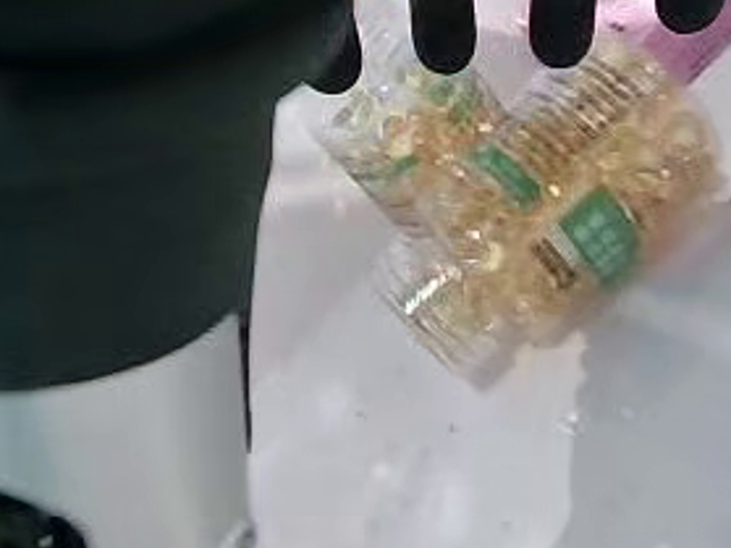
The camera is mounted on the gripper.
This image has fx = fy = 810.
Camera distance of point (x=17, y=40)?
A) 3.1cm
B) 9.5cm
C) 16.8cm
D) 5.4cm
D
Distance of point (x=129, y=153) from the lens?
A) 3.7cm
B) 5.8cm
B
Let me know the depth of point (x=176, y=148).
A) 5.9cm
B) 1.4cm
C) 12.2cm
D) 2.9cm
A
